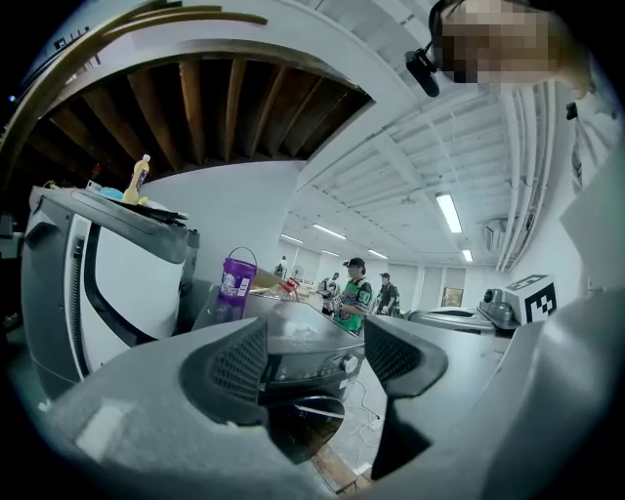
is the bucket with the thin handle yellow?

No, the bucket is purple.

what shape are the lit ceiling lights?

Long, narrow rectangles

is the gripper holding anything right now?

No, there's nothing visible between its jaws.

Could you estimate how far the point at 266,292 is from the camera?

3.6 feet

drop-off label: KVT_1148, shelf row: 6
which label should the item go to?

KVT_1148

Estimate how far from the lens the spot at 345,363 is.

1.4 feet

